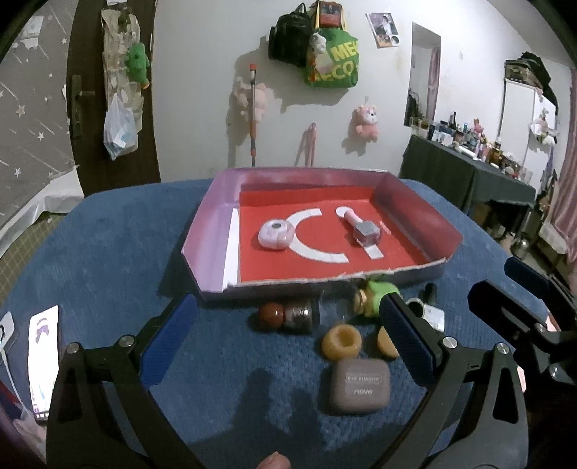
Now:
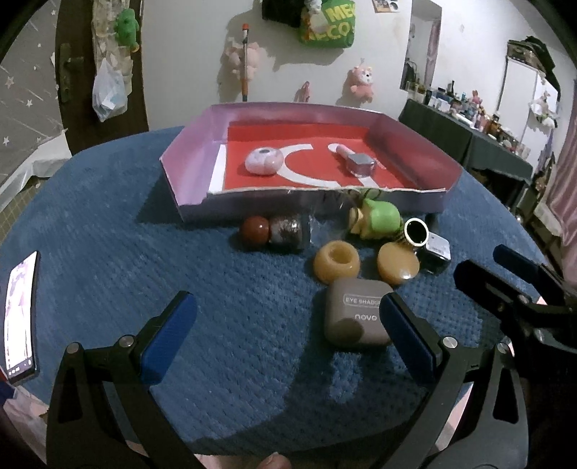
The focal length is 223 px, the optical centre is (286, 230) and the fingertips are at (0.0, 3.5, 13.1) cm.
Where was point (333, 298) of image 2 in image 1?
[338, 376]
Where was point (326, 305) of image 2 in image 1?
[331, 380]
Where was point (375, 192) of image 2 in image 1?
[378, 275]
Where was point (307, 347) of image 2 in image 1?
[316, 414]
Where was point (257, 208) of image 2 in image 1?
[273, 293]
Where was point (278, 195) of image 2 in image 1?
[292, 286]
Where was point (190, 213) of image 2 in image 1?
[211, 297]
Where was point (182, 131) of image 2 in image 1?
[199, 207]
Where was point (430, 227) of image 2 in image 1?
[428, 300]
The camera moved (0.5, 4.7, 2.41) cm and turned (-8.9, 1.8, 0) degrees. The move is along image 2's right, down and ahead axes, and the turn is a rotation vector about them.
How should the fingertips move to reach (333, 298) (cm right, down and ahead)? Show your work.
Same point in image 1: (338, 376)
Lens distortion: too large to triangulate
Estimated depth ≈ 13.4 cm
Right of the camera ≈ 3.0 cm
Down from the camera ≈ 4.3 cm
From the fingertips = (right, down, depth) − fingertips = (3.0, 4.3, 13.4) − (0.0, 3.5, 13.1) = (3.0, 0.8, 0.3) cm
Would closing now pinch that exact spot? maybe
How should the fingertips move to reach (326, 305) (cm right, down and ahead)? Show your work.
Same point in image 1: (331, 380)
Lens distortion: too large to triangulate
Estimated depth ≈ 14.1 cm
Right of the camera ≈ 2.6 cm
Down from the camera ≈ 4.9 cm
From the fingertips = (right, down, depth) − fingertips = (2.6, 4.9, 14.1) − (0.0, 3.5, 13.1) = (2.6, 1.4, 1.0) cm
Would closing now pinch that exact spot? maybe
